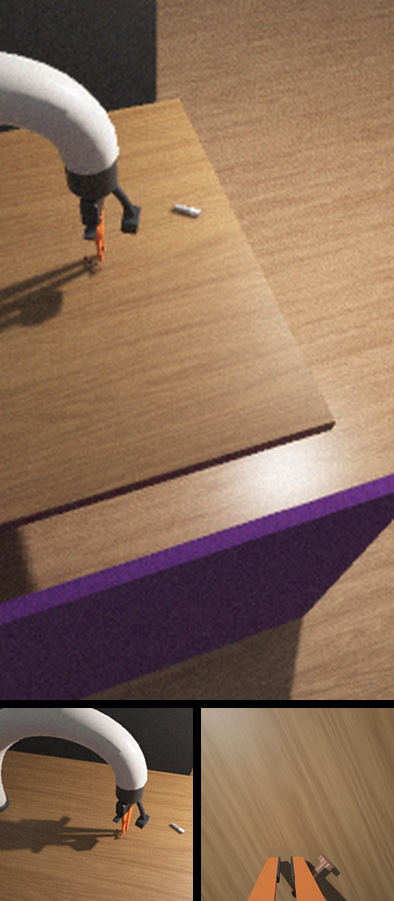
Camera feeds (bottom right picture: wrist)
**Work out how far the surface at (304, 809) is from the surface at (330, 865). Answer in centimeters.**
4.2 cm

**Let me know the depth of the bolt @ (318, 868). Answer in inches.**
3.5 in

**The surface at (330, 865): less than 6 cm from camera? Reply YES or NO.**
NO

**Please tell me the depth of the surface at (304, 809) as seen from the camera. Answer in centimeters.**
9.2 cm

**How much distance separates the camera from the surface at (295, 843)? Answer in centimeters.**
9.5 cm

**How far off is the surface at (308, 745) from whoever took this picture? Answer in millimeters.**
88 mm

